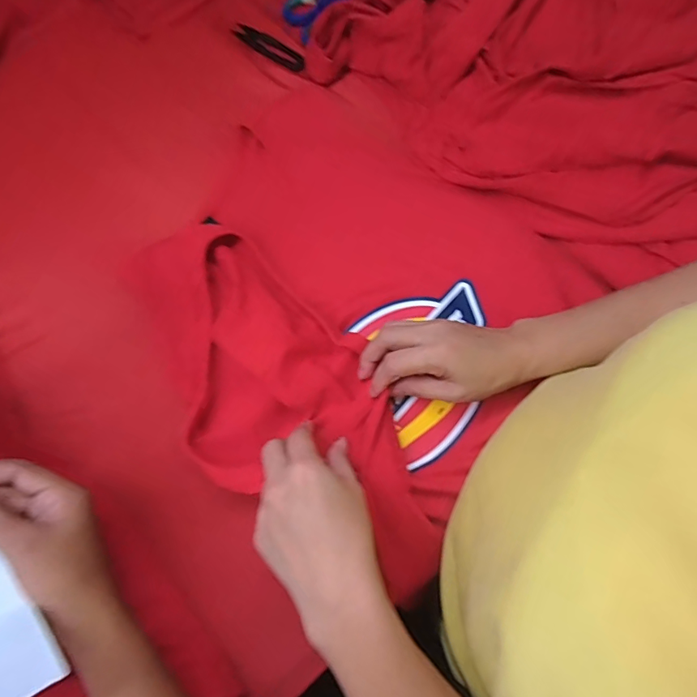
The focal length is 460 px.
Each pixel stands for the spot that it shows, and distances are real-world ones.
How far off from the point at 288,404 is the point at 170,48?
439 millimetres

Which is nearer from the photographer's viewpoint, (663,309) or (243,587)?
(663,309)

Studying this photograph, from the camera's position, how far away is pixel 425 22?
1.464ft

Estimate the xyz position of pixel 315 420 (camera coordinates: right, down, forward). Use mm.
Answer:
(-27, 60, 386)

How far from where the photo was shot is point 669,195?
40.3cm

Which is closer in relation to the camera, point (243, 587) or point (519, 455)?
point (519, 455)

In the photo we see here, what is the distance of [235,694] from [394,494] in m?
0.184

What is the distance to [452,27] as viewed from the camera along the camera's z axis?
44.7cm

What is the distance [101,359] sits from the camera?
42.6 centimetres

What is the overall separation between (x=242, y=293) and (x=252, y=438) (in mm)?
131

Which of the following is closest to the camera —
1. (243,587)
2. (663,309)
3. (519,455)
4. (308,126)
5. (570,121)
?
(519,455)

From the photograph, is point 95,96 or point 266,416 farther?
point 95,96

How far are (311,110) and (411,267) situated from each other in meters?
0.205

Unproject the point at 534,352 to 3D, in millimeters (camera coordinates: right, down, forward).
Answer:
(146, 3, 361)

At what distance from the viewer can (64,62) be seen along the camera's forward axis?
0.518 meters

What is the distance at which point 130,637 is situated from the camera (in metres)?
0.290

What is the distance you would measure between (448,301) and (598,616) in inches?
11.48

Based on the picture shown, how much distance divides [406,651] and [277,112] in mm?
484

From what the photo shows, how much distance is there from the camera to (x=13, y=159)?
499mm

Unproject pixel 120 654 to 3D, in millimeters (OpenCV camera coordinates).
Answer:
(-140, 187, 282)

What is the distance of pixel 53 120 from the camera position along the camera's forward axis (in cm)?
50.8

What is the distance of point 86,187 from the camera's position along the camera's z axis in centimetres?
48.8

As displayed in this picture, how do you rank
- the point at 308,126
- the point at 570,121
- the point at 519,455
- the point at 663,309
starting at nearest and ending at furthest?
1. the point at 519,455
2. the point at 663,309
3. the point at 570,121
4. the point at 308,126
